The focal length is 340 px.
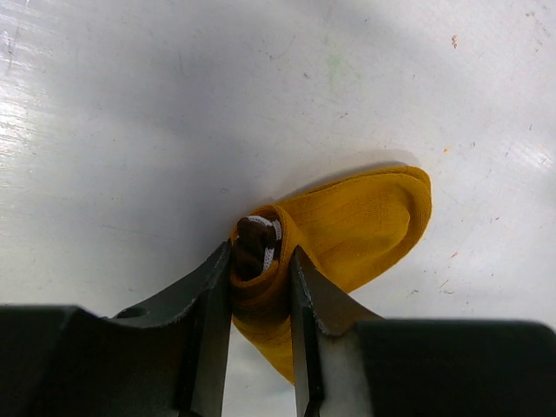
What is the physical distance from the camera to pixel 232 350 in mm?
191

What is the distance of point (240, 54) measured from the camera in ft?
0.39

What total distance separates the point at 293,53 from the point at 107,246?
10.2 cm

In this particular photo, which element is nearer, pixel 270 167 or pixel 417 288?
pixel 270 167

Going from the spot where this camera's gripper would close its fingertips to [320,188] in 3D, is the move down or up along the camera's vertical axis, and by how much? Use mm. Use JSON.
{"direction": "up", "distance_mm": 28}

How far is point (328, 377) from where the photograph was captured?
0.05 meters

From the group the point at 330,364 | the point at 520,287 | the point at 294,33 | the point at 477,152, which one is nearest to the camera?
the point at 330,364

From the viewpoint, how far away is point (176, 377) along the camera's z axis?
2.50 inches

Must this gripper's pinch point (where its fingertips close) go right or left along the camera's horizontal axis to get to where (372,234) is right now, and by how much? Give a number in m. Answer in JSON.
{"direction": "right", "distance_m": 0.054}

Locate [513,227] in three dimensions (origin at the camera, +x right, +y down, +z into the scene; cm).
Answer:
(18.3, 1.3, 26.0)

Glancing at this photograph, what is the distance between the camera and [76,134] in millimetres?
108

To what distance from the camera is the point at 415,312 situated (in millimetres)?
259

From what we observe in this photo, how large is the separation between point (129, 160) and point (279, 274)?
0.226ft

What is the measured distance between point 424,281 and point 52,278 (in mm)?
225

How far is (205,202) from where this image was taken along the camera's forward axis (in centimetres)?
14.0

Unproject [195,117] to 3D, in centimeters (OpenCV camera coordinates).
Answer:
(-2.9, -3.3, 12.2)

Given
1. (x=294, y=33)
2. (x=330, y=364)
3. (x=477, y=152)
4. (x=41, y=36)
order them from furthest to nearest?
(x=477, y=152) → (x=294, y=33) → (x=41, y=36) → (x=330, y=364)

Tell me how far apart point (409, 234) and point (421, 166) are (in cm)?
3.8

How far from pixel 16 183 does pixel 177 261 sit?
64 mm

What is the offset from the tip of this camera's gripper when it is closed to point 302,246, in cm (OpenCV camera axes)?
(1.7, -0.2, 0.2)

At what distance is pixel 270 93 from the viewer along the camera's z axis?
0.423 feet

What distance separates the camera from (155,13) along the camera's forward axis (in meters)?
0.10

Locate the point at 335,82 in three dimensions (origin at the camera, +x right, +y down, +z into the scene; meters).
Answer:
(0.024, -0.052, 0.138)

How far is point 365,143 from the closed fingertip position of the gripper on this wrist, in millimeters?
69

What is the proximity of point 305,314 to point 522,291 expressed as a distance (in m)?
0.35

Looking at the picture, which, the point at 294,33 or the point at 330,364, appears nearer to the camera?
the point at 330,364

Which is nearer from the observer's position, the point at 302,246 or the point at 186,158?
the point at 186,158
